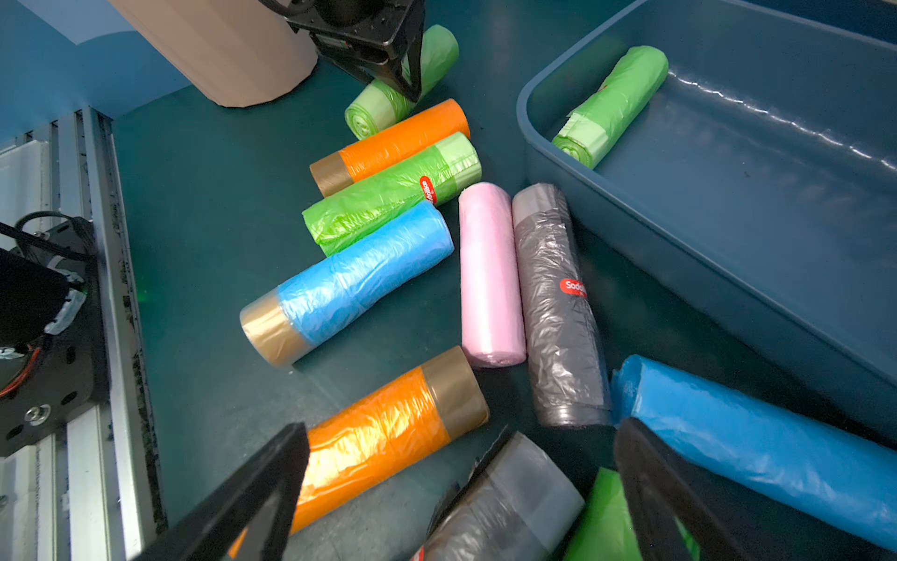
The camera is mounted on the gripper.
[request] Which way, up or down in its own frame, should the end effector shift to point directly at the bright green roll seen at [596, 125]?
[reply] up
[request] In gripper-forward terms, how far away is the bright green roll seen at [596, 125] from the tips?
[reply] about 22.9cm
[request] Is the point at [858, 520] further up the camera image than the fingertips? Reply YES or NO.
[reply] NO
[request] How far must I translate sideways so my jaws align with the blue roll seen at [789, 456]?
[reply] 16.2cm right
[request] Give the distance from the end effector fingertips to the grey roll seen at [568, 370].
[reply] about 10.6cm
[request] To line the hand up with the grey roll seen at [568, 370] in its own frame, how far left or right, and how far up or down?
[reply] 6.3cm right, then 4.0cm down
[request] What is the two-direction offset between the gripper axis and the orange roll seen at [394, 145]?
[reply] 5.5cm left, then 5.4cm up
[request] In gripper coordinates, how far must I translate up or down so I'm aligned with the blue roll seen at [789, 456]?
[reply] 5.8cm down
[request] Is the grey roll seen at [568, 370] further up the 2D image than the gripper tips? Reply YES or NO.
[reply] YES
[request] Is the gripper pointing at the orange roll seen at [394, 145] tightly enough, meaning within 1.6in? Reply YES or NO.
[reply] NO
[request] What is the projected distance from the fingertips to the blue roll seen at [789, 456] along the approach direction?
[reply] about 3.9cm
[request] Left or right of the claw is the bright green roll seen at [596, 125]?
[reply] right
